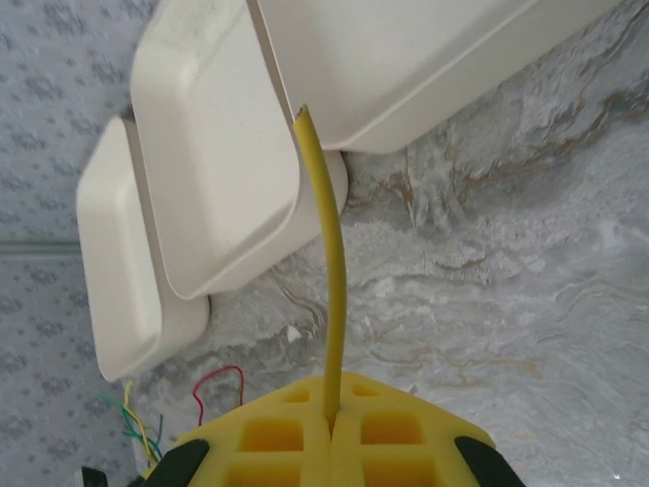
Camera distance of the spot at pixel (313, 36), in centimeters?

38.1 cm

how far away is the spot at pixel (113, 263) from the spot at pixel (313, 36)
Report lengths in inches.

21.7 in

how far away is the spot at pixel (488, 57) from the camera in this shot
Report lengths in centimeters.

23.2 cm

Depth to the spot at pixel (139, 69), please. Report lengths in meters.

0.548 m

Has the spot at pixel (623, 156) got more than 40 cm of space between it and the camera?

No

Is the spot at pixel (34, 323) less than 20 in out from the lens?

No

